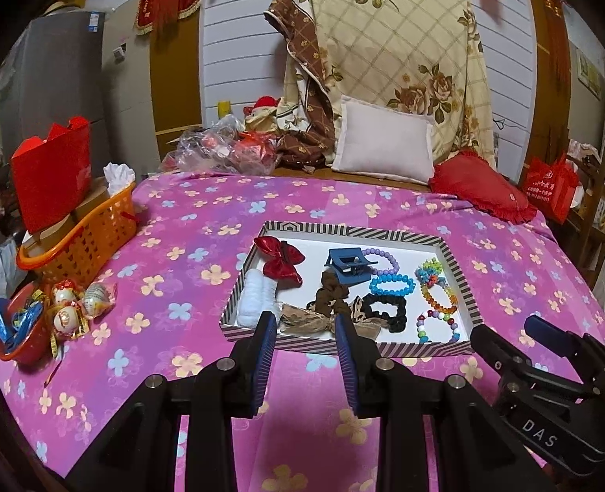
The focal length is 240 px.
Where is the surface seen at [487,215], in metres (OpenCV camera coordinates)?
(0.557, -0.100, 0.572)

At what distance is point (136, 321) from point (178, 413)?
0.989ft

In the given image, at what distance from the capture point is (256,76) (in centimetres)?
92.2

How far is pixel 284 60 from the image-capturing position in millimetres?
864

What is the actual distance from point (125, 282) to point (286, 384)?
32.8 centimetres

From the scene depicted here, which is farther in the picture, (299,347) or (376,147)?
(376,147)

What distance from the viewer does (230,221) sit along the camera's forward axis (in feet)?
1.657

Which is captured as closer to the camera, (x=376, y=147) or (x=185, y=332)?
(x=185, y=332)

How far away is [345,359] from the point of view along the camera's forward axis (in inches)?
3.37

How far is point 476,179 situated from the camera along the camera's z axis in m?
0.647

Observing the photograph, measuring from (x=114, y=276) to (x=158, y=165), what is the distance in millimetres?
1180

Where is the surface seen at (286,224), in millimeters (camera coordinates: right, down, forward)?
(-28, -38, 424)

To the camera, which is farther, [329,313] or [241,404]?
[329,313]

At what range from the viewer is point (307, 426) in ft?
0.619

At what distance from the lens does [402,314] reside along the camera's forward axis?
0.961ft

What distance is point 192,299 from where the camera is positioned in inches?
12.73

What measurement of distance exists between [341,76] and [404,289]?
0.921 m

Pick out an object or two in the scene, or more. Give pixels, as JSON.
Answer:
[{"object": "red bag", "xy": [51, 173]}]
